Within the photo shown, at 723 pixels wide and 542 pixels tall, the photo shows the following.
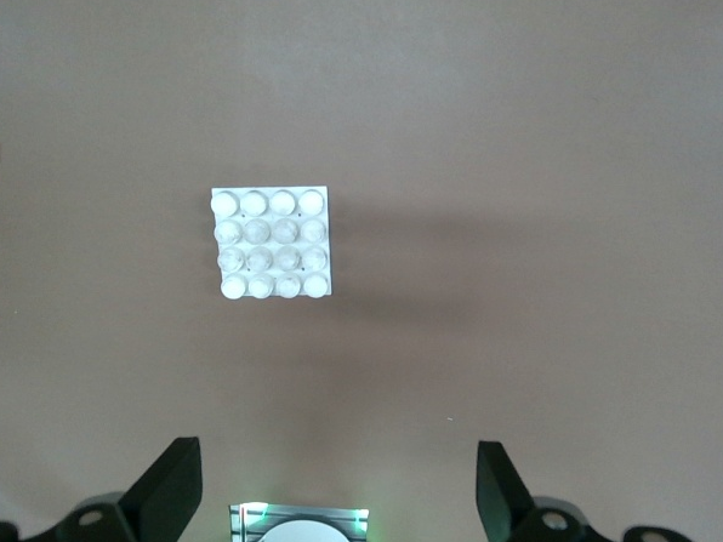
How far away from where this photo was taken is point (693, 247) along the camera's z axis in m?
0.535

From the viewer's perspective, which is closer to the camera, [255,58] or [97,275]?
[255,58]

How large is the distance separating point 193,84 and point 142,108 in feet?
0.204

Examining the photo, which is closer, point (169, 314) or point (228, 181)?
point (228, 181)

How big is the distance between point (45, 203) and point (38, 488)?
0.413 metres

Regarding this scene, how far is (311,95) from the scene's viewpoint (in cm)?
49.8

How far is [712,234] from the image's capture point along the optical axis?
0.530 metres

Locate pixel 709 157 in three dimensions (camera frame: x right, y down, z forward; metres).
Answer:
(0.383, -0.126, 0.505)

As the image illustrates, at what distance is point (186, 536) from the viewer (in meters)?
0.684

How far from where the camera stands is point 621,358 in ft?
1.902

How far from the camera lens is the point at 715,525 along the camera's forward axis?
2.150ft

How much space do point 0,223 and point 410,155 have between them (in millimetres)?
476

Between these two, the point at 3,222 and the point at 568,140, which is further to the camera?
the point at 3,222

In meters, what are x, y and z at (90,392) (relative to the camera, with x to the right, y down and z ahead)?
(-0.353, 0.158, 0.613)

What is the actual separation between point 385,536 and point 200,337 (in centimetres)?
39.5

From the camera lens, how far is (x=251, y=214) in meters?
0.518

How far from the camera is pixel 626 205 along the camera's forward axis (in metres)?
0.523

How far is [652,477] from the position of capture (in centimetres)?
63.2

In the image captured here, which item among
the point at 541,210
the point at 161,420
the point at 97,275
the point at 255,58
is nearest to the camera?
the point at 255,58

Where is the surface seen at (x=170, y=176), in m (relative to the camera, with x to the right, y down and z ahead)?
(-0.212, -0.105, 0.529)

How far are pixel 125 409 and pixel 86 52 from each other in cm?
42.8

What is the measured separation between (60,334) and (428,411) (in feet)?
1.562

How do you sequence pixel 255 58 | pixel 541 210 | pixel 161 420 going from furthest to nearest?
pixel 161 420 > pixel 541 210 > pixel 255 58
